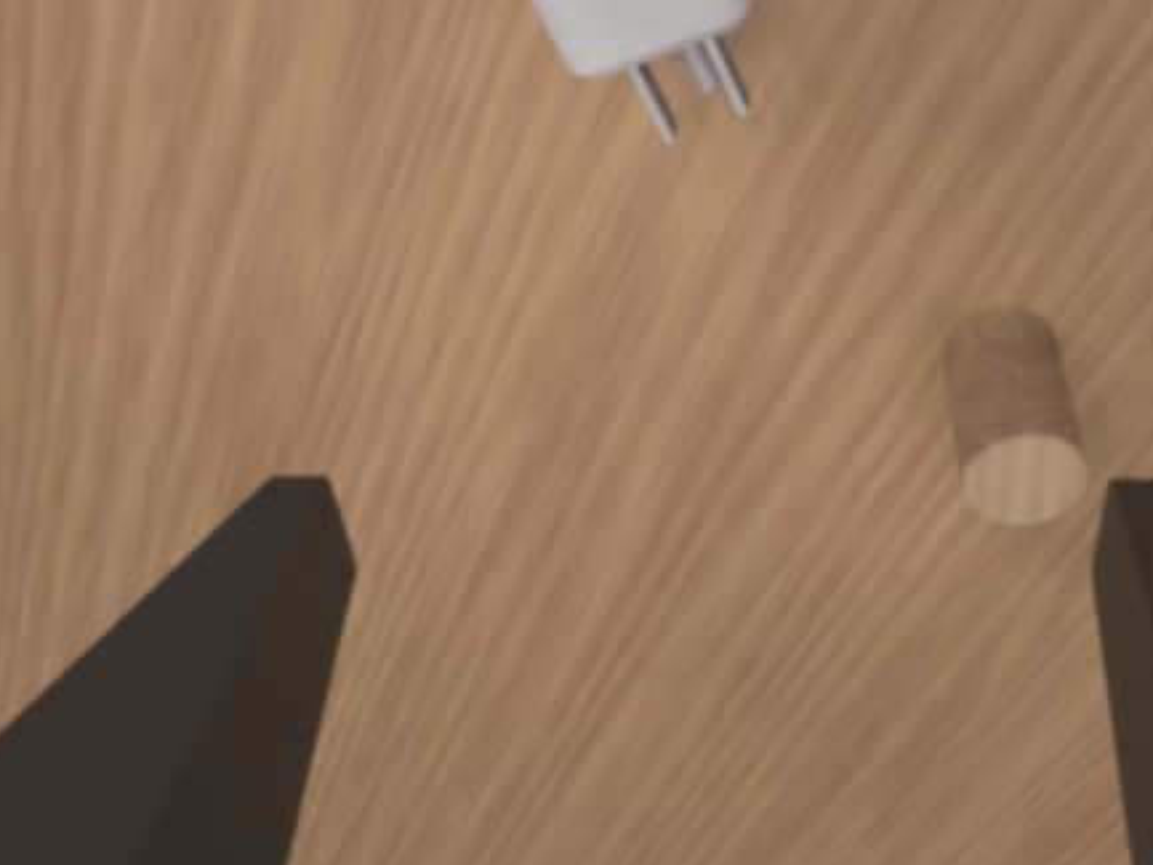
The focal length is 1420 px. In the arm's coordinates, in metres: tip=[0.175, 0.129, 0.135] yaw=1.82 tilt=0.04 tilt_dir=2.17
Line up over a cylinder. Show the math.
Cylinder: at (1013, 419)
Spot straight below the gripper: (729, 94)
Offset right in the image ≈ 0.049 m
Offset up in the image ≈ -0.060 m
Image right, in the arm's axes = (cos(yaw), sin(yaw)) = (cos(1.82), sin(1.82)) = (-0.247, 0.969)
Image up, in the arm's axes = (-sin(yaw), cos(yaw)) = (-0.969, -0.247)
Move = offset right * image right + offset up * image up = 0.049 * (-0.247, 0.969) + (-0.060) * (-0.969, -0.247) = (0.046, 0.062) m
Target = tip + move = (0.175, 0.129) + (0.046, 0.062) = (0.221, 0.191) m
Distance to move = sqrt(0.046^2 + 0.062^2) = 0.077 m
Lined up before moving (within 0.02 m)? 0.077 >= 0.02, so no
